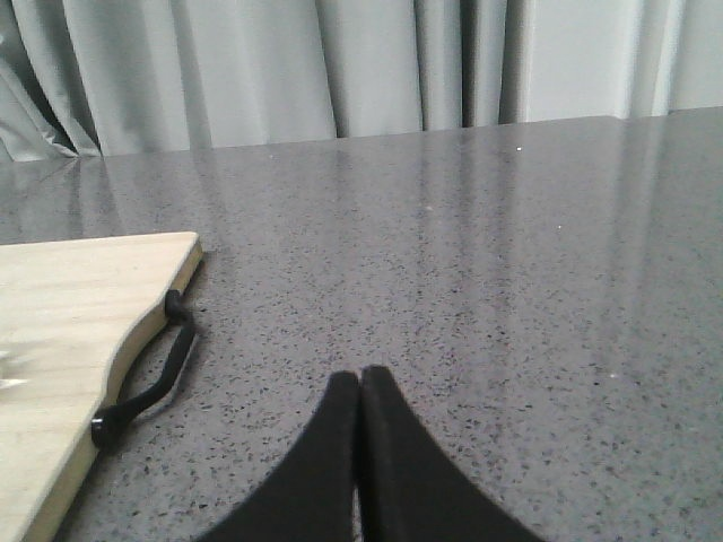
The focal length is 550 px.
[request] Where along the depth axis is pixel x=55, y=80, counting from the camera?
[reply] 641mm
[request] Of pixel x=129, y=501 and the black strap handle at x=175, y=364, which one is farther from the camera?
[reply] The black strap handle at x=175, y=364
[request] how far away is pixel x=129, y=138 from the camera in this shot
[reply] 690mm
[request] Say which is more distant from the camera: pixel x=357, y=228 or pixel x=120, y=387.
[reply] Pixel x=357, y=228
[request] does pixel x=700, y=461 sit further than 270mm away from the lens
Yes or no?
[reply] No
